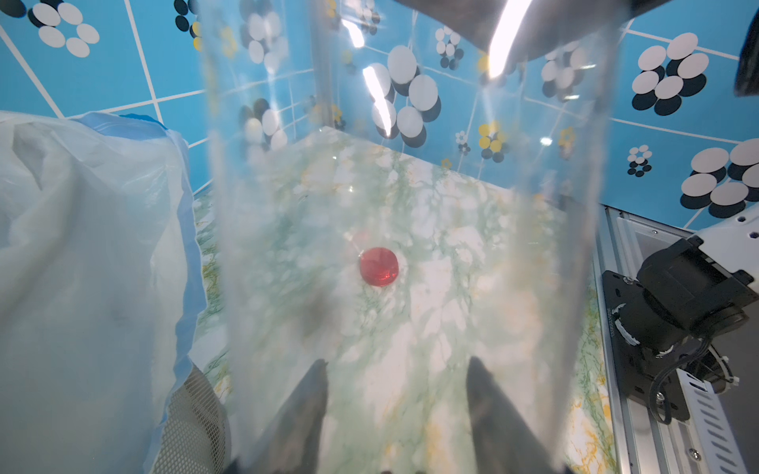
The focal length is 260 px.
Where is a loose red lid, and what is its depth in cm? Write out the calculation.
Location: (378, 267)
Edges: (359, 267), (399, 267)
Apparent size = 399 - 359 = 40 px
Real size ~ 6.4 cm
Depth = focal length * real size / apparent size = 260 * 6.4 / 40 = 41.6 cm
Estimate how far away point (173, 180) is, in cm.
17.0
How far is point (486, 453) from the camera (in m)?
0.08
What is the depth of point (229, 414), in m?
0.28
